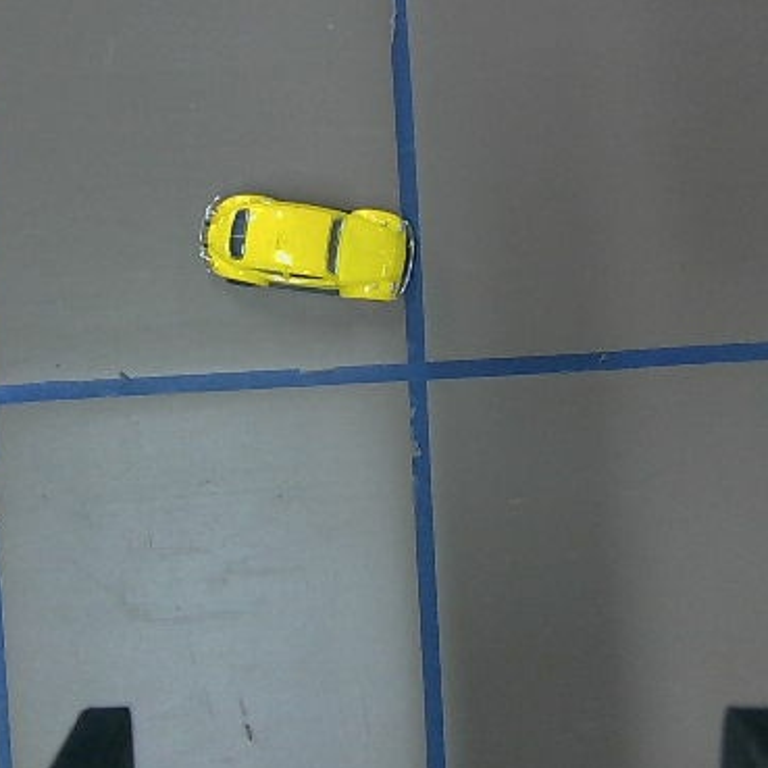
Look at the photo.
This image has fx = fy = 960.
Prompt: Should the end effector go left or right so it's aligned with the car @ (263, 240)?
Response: Left.

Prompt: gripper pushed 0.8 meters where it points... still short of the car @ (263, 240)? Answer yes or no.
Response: No.

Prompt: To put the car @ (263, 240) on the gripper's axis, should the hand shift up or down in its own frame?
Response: Up.

